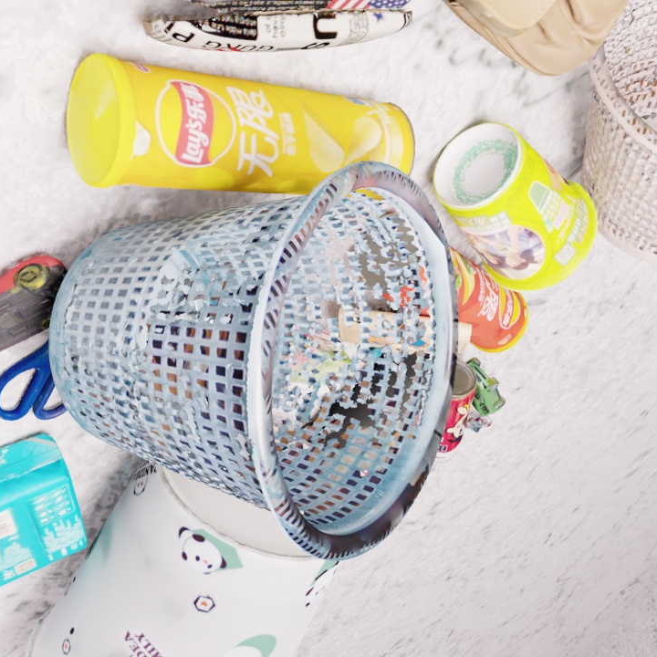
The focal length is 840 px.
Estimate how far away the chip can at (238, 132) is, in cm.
52.2
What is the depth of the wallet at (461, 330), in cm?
75.0
